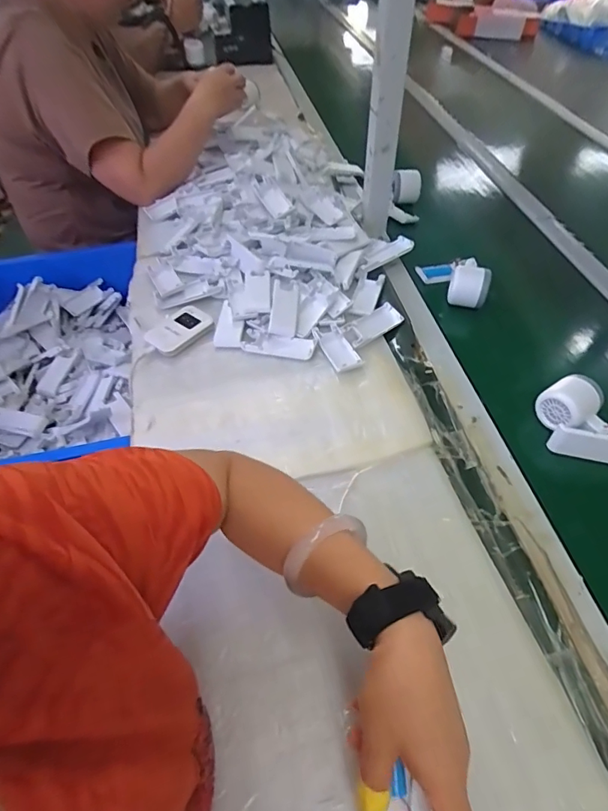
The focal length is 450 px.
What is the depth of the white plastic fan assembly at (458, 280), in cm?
72.8
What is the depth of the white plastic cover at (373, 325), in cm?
65.8
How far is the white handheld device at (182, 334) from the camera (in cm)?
65.8
